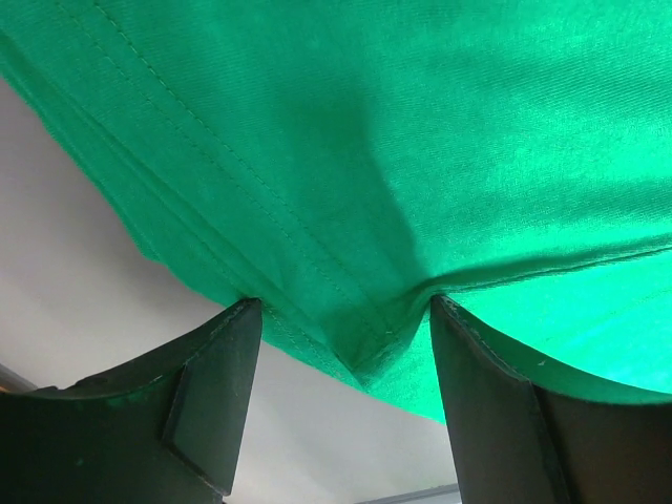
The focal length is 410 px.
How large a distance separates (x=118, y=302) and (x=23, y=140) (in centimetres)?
6.3

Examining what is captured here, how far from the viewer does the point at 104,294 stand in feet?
0.476

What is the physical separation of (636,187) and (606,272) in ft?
0.123

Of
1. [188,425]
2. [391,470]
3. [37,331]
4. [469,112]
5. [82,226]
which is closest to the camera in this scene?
[188,425]

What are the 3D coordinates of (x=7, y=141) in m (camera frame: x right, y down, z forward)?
(-0.088, -0.030, 0.107)

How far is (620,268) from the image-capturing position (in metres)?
0.144

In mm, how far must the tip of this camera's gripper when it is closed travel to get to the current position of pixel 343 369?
28

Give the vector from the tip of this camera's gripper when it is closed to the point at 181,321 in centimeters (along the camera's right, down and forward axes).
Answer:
(-6.2, 0.7, 0.8)

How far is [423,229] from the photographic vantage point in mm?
125

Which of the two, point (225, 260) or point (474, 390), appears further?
point (225, 260)

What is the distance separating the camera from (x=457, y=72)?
97 millimetres

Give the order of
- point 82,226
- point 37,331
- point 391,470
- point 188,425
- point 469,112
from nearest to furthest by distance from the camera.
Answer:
point 188,425 → point 469,112 → point 82,226 → point 37,331 → point 391,470

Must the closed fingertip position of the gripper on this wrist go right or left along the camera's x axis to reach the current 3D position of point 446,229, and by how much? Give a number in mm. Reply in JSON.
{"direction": "right", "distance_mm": 31}

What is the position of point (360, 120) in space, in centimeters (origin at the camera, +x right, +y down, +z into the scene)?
(0.5, -3.3, 10.3)

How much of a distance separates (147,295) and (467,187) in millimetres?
115

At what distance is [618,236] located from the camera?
133mm

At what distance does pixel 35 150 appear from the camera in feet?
0.359

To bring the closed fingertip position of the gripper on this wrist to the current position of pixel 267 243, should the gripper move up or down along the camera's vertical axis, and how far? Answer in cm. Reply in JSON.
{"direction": "up", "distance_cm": 2.2}

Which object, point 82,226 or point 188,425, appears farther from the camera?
point 82,226

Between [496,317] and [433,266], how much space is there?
0.139 feet

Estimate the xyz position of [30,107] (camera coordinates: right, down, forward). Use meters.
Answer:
(-0.075, -0.035, 0.098)

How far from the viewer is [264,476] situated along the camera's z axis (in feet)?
0.825

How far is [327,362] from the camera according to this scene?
6.27 inches

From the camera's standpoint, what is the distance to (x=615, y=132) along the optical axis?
108 millimetres

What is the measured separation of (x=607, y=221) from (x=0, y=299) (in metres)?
0.207

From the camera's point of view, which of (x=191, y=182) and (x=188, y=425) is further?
(x=191, y=182)

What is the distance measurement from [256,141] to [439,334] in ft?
0.268
